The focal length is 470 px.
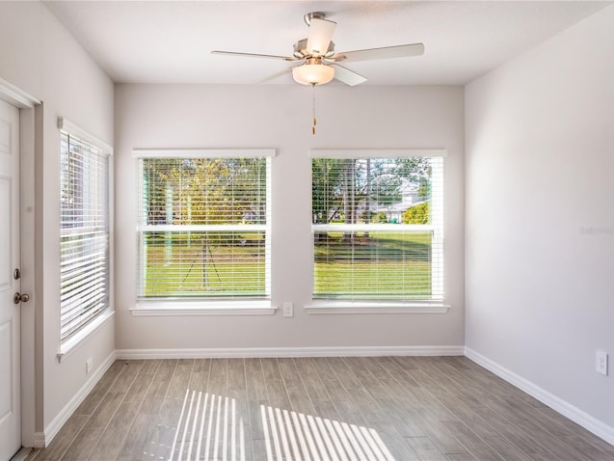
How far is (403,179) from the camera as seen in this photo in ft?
15.1

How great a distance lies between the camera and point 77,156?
343 cm

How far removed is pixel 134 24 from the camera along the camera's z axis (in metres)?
3.06

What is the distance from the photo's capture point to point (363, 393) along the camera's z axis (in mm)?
3542

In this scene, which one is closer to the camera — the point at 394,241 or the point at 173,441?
the point at 173,441

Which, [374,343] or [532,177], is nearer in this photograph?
[532,177]

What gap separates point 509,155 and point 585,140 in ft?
2.73

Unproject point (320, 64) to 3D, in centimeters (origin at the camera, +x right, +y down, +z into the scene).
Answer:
(8, -103, 288)

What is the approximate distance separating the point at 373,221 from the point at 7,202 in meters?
3.09

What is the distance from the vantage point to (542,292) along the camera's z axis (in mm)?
3455

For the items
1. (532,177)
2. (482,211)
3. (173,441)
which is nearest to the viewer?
(173,441)

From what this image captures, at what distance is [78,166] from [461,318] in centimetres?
367

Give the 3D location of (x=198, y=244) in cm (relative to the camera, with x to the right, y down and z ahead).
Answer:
(-105, 14, 451)

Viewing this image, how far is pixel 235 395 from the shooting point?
350 cm

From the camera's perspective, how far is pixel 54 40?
291cm

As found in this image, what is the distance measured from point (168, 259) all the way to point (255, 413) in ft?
6.27

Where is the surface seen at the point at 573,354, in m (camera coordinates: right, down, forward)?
(1.80, 0.84, 3.15)

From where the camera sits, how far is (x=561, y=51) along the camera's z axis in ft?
10.6

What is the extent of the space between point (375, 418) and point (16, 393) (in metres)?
2.18

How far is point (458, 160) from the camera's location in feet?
15.0

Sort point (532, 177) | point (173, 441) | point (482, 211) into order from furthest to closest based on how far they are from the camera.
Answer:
1. point (482, 211)
2. point (532, 177)
3. point (173, 441)

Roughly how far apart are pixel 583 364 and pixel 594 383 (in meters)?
0.13

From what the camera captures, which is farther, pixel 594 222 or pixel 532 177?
pixel 532 177
